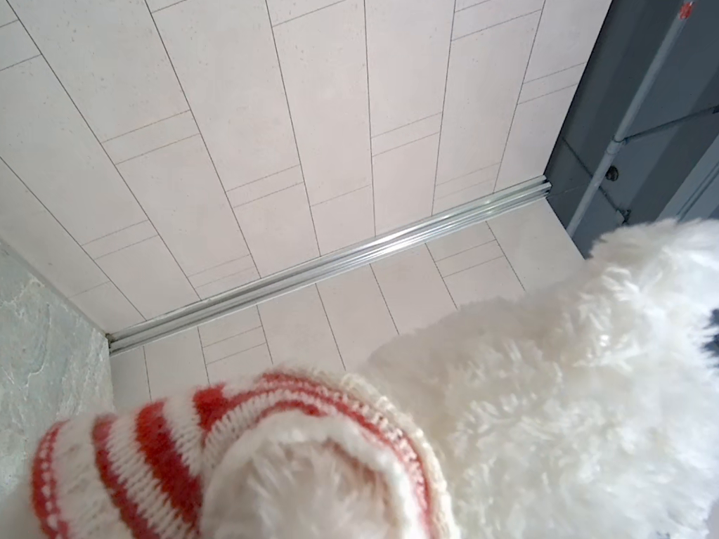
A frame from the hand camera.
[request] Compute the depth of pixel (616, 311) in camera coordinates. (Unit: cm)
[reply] 12.5 cm
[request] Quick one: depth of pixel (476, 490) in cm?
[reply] 10.6 cm
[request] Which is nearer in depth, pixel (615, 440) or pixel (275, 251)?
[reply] pixel (615, 440)
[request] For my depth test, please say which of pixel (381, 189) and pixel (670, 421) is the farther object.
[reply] pixel (381, 189)
